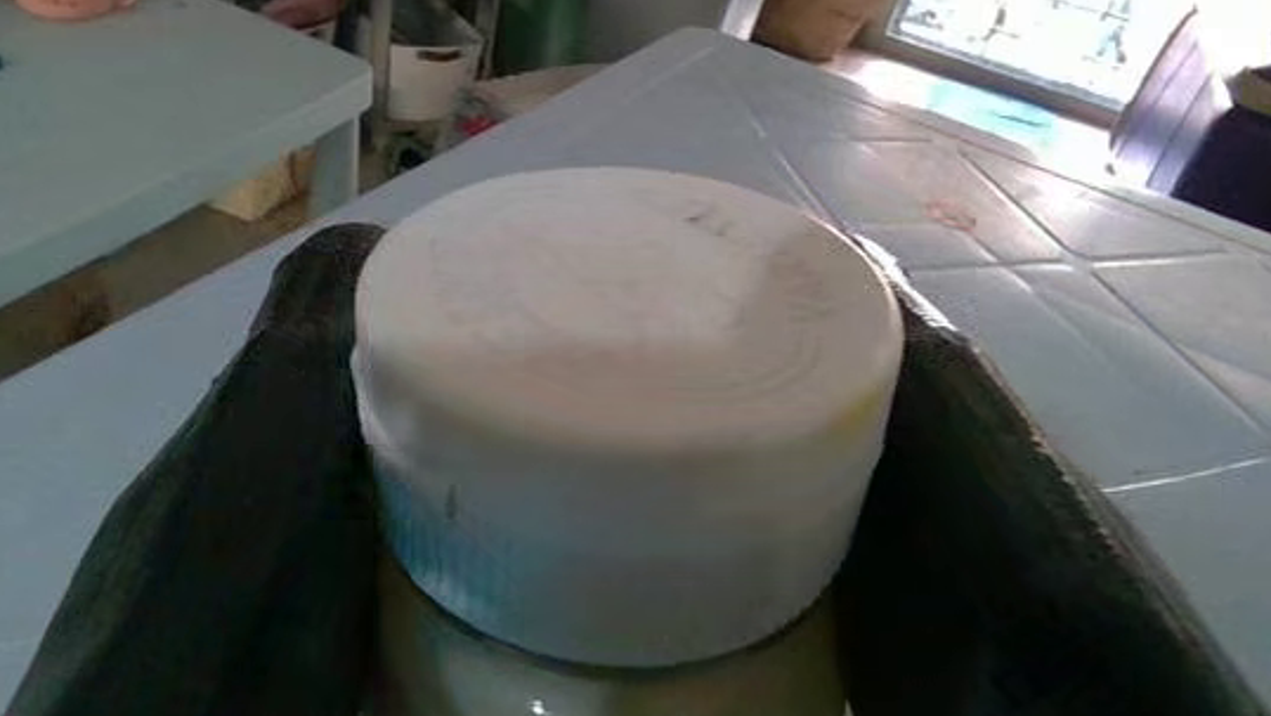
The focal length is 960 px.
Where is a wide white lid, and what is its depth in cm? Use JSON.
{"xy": [627, 372], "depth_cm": 5.9}
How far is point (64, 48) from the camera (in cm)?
100.5
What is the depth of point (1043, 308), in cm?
37.7
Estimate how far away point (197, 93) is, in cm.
96.9
